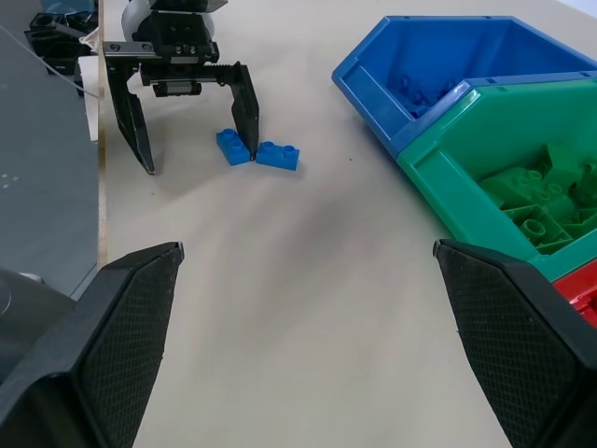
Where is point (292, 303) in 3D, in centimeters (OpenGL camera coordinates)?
(0.0, -4.5, -20.4)

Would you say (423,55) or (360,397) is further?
(423,55)

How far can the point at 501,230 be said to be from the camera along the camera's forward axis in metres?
0.203

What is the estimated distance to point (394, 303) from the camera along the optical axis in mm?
210

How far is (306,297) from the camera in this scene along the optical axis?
207 millimetres

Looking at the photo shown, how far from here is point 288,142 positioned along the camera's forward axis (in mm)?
302

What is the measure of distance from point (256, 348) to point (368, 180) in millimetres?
154

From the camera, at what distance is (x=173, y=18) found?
259 mm

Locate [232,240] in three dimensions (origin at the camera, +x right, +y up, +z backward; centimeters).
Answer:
(-3.7, -1.1, -22.8)

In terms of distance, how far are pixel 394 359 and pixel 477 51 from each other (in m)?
0.310

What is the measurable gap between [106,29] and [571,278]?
0.466 m

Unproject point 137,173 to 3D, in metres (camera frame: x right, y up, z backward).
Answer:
(-0.108, 0.034, -0.256)

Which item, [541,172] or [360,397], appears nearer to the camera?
[360,397]

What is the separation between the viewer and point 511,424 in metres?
0.070

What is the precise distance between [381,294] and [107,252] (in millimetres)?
160

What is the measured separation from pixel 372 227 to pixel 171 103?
7.95 inches

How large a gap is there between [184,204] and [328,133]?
14.1 centimetres

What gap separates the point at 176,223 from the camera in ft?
0.760

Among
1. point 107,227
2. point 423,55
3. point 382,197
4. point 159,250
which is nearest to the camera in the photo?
point 159,250

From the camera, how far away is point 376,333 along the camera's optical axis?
0.197m

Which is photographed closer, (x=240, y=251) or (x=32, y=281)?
(x=240, y=251)

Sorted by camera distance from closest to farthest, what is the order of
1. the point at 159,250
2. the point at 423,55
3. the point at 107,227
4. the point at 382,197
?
the point at 159,250 → the point at 107,227 → the point at 382,197 → the point at 423,55

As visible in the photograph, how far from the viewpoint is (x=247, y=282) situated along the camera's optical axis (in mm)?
209
